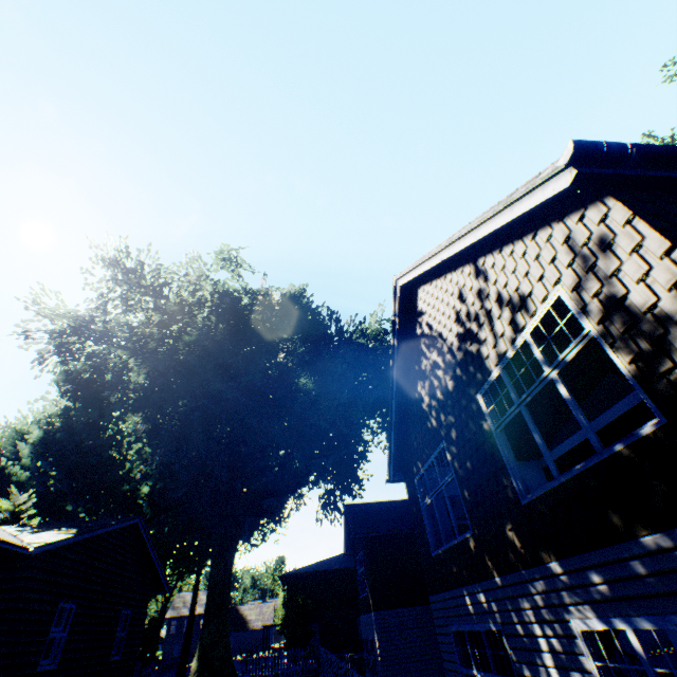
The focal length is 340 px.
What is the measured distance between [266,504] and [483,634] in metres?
25.0

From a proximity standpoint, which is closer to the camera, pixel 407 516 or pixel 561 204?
pixel 561 204

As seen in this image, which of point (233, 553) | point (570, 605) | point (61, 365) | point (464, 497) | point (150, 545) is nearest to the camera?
point (570, 605)

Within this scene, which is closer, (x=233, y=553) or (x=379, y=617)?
(x=379, y=617)

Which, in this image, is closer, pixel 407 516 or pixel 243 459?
pixel 407 516

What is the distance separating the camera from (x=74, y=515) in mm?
47875

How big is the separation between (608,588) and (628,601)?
247 millimetres

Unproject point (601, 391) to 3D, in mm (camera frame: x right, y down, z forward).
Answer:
(12692, 2579, 16344)

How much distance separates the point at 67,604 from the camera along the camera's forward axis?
11.2 metres

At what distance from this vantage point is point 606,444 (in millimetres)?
10961

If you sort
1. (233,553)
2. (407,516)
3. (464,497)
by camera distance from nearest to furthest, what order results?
(464,497) → (407,516) → (233,553)

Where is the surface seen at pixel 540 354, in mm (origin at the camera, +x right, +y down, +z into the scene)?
(3000, 244, 5039)

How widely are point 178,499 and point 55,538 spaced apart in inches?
524

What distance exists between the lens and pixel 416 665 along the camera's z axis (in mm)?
15836

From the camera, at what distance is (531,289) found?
520 cm

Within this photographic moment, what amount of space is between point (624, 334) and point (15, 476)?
61.9 meters

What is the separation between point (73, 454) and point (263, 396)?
445 inches

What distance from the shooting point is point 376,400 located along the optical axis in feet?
94.4

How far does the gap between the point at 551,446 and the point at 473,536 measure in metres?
16.7

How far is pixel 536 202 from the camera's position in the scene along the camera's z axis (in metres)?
4.48

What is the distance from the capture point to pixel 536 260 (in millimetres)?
5078

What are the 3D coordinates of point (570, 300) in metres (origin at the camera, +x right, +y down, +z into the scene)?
(3.05, -0.49, 4.45)

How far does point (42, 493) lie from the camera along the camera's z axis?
1884cm
